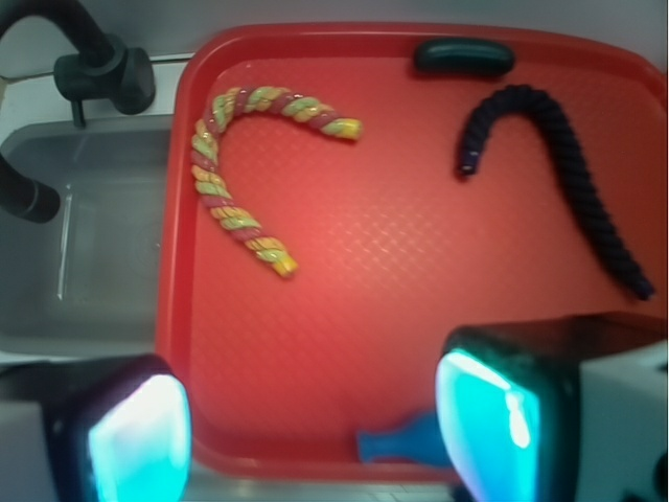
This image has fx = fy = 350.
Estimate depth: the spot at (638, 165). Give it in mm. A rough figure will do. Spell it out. two hundred twenty-five millimetres
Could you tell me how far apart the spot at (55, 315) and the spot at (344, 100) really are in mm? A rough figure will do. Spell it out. two hundred sixty-four millimetres
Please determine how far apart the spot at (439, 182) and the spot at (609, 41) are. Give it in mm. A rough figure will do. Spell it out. one hundred seventy-eight millimetres
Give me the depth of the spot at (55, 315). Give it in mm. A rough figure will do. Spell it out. two hundred forty-five millimetres
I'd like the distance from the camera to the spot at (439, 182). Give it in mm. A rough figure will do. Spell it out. two hundred twenty-nine millimetres
